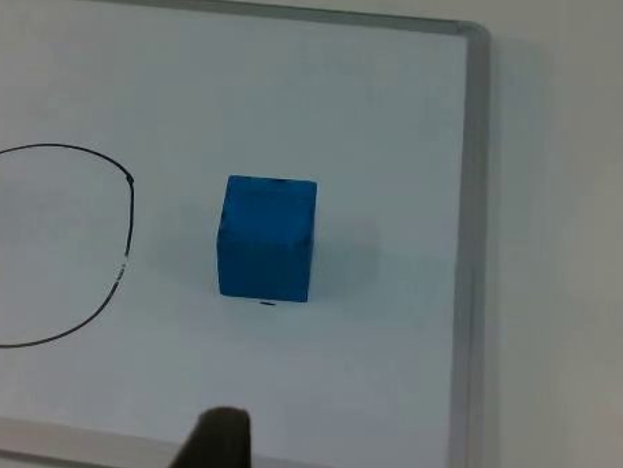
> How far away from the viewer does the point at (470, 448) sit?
41.3 cm.
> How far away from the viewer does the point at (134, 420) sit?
41.9 cm.
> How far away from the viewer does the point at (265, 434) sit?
41.5 cm.
